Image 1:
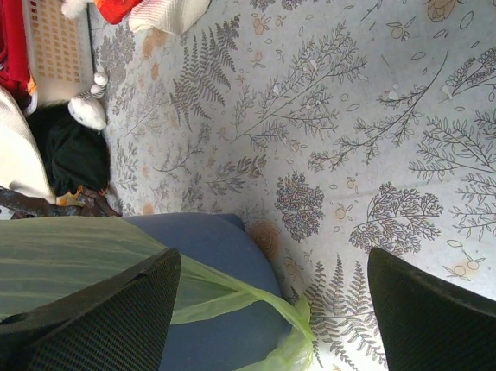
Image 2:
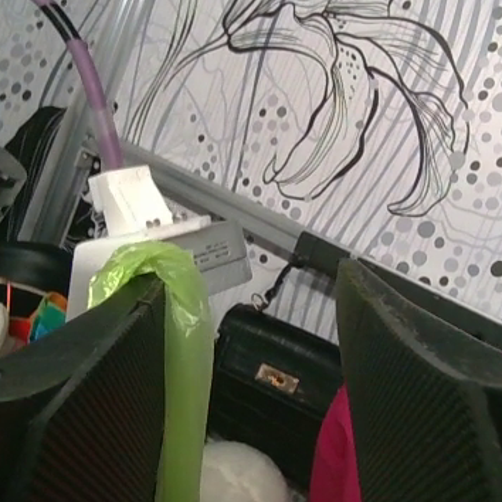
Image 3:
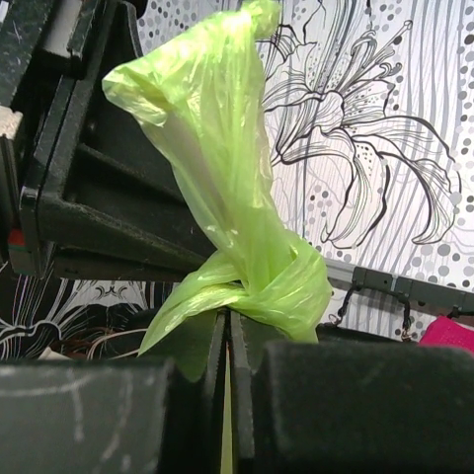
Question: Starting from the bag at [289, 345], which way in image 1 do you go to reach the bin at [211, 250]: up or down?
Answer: Up.

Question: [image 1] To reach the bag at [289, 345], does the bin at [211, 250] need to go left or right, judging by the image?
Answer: Right.

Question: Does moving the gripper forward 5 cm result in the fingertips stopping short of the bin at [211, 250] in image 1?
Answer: Yes.

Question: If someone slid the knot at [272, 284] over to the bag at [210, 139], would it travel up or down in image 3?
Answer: Up.

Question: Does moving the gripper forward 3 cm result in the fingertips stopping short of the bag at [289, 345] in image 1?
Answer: No.

